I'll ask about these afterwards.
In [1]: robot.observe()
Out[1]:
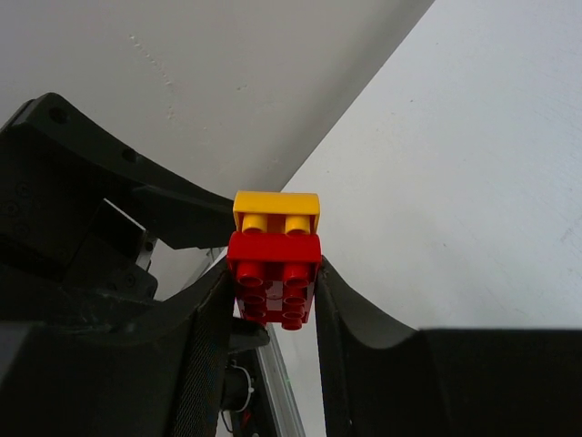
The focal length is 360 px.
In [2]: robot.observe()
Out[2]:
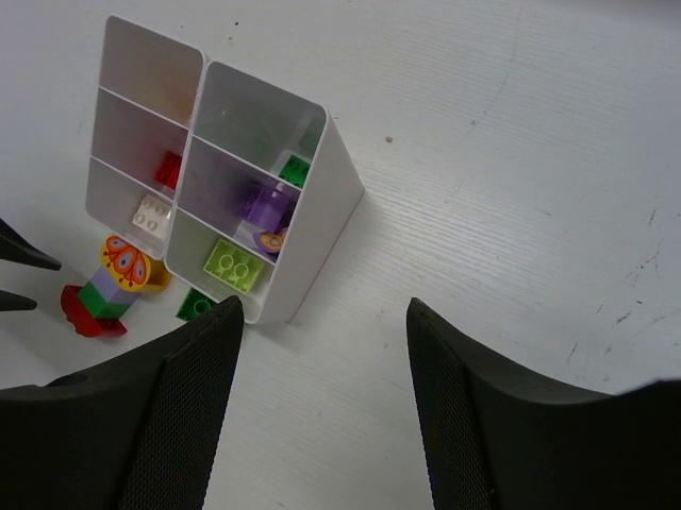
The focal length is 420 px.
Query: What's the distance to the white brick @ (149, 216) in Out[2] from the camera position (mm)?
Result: 392
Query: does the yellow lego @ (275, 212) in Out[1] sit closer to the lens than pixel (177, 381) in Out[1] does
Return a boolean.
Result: False
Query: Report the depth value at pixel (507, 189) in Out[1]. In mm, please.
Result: 362
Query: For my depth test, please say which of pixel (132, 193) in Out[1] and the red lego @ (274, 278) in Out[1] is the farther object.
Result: pixel (132, 193) in Out[1]
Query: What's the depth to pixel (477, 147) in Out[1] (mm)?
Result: 400
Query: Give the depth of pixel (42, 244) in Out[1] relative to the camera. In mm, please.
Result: 150
